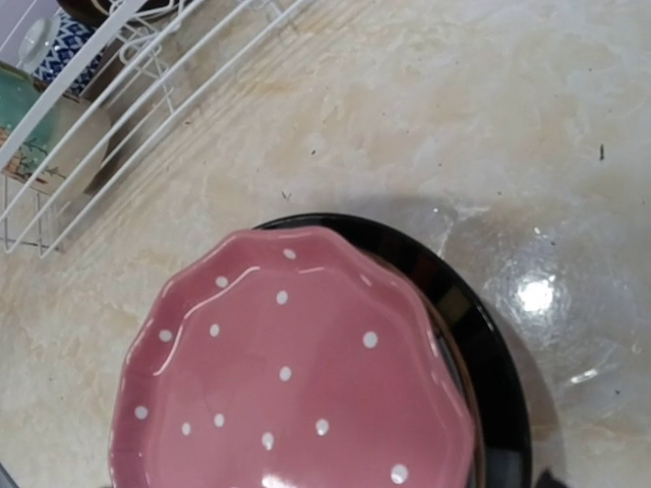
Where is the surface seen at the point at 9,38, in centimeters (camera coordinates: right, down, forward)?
(-45.6, -30.2, 66.3)

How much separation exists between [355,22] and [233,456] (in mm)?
276

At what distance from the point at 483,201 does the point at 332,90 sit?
13.2 centimetres

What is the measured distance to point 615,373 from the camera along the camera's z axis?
19.2 cm

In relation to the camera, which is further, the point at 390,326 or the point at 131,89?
the point at 131,89

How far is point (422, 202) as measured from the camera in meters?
0.266

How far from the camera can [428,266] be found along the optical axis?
0.685ft

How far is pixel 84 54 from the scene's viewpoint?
29.7 centimetres

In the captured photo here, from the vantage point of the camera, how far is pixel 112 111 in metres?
0.479

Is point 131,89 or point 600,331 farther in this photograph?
point 131,89

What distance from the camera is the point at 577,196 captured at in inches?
8.76

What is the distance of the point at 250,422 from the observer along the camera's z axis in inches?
8.75

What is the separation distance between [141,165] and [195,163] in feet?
0.232

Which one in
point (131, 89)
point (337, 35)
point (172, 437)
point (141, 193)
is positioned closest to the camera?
point (172, 437)

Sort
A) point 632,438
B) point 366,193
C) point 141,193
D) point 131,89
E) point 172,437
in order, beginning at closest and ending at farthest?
point 632,438
point 172,437
point 366,193
point 141,193
point 131,89

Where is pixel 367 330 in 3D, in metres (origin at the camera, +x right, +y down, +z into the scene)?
(0.019, 0.034, 0.202)

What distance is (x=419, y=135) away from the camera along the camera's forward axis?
279 mm

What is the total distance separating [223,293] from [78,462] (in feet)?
0.727

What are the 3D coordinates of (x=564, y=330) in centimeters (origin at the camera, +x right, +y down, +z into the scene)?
(10.5, 3.7, 20.9)

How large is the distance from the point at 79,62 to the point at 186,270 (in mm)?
160

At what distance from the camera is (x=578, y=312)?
20.8 centimetres

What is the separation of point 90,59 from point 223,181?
0.394 feet

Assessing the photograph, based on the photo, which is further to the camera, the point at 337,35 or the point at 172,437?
the point at 337,35
